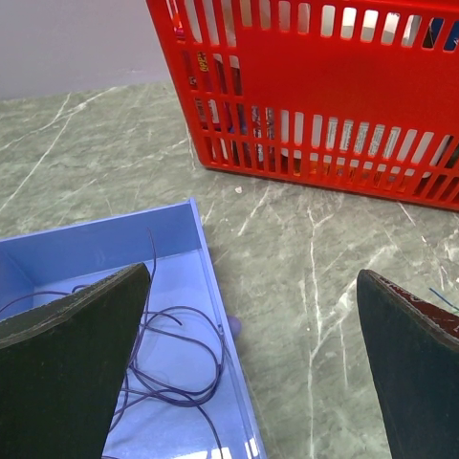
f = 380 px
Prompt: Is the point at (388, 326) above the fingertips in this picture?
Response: no

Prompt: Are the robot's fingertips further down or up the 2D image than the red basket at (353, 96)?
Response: down

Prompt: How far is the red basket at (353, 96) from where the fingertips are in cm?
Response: 24.4

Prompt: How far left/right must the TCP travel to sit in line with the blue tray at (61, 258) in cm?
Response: 18.1 left

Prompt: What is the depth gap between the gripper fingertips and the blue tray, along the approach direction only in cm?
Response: 11.2

